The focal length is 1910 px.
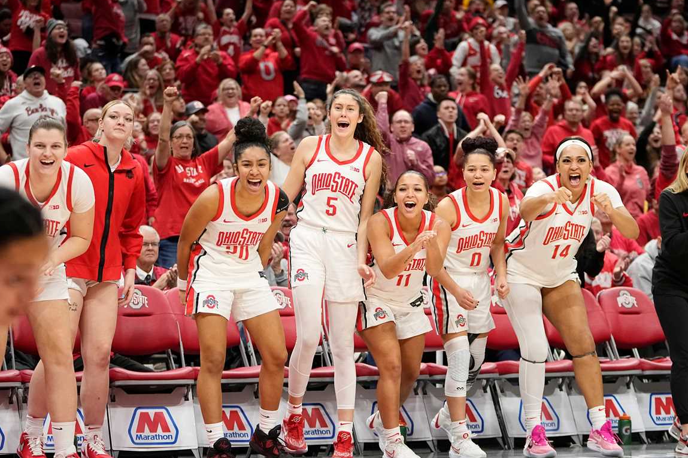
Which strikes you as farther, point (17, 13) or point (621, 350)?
point (17, 13)

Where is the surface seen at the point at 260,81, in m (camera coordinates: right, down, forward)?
(-1.11, -1.97, 25.45)

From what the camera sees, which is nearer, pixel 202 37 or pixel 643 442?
pixel 643 442

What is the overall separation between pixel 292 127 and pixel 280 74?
4800mm

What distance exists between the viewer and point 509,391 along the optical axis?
15456 millimetres

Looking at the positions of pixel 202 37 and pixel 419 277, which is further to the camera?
pixel 202 37

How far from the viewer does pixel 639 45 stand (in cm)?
3280

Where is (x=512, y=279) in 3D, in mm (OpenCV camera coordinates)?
(1225, 370, 13922)

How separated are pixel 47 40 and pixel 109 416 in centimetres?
985

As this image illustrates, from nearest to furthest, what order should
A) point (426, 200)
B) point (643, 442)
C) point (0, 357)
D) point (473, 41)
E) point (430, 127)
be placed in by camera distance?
1. point (0, 357)
2. point (426, 200)
3. point (643, 442)
4. point (430, 127)
5. point (473, 41)

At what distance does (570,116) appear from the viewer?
24.0 metres

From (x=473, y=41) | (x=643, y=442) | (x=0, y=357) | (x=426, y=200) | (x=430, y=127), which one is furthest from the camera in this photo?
(x=473, y=41)

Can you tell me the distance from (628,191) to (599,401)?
9.30 m

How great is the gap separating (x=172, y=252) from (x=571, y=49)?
55.8 feet

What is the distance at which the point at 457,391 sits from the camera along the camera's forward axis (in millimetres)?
13577

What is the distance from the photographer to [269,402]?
40.3ft

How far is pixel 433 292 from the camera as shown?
14.0 m

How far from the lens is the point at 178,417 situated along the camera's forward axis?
13533 millimetres

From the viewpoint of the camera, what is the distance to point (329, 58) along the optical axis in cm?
2696

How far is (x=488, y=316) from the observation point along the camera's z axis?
14195 millimetres

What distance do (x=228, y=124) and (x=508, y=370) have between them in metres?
7.52

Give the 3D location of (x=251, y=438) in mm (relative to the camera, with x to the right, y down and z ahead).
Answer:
(-615, 1388, 12670)

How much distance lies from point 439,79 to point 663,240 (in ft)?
32.6
